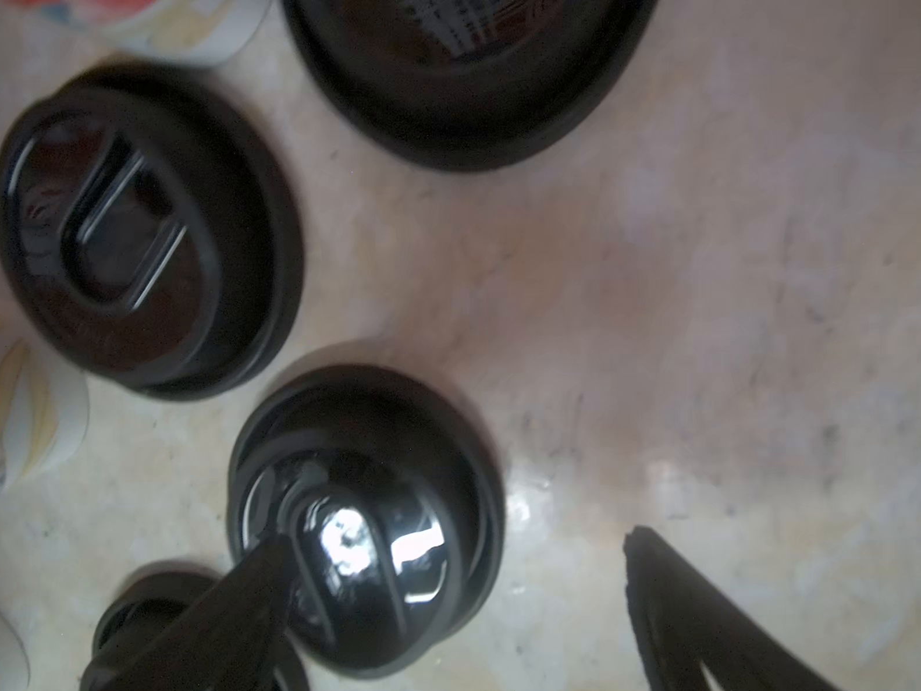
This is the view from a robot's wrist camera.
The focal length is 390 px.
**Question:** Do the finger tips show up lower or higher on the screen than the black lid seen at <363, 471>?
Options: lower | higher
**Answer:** lower

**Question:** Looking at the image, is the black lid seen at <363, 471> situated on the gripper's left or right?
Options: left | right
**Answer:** left

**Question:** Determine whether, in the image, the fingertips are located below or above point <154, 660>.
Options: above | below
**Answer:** above

